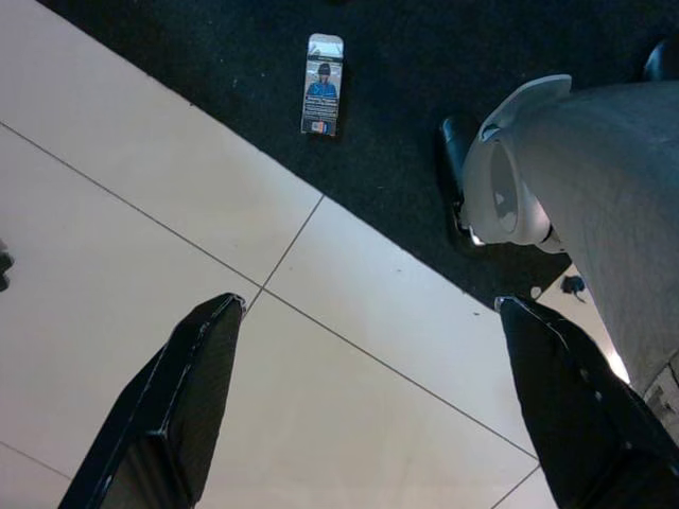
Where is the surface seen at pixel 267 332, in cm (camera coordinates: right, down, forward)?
(-12.9, 14.1, 72.5)

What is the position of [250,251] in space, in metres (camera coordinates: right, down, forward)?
(-0.147, 0.004, 0.676)

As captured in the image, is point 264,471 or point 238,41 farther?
point 264,471

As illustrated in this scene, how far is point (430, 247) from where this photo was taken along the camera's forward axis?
0.65 meters

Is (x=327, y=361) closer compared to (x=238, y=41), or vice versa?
(x=238, y=41)

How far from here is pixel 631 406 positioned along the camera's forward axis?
2.71 inches

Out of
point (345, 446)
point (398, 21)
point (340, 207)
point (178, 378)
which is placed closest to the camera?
point (178, 378)

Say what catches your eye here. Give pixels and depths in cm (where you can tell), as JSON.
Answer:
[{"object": "white floor tiles", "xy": [137, 243]}, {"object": "small packet", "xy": [321, 85], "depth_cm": 56.1}]

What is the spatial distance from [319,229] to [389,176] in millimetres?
132

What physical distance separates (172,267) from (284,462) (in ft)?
1.41

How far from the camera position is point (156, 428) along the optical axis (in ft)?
0.21

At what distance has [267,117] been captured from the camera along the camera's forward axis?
0.60 m

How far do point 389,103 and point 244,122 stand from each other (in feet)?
0.68

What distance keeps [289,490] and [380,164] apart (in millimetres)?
649

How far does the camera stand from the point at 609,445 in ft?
0.22

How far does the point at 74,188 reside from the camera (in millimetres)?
668

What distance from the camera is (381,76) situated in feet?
1.88

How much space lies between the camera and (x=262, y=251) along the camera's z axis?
2.212 feet
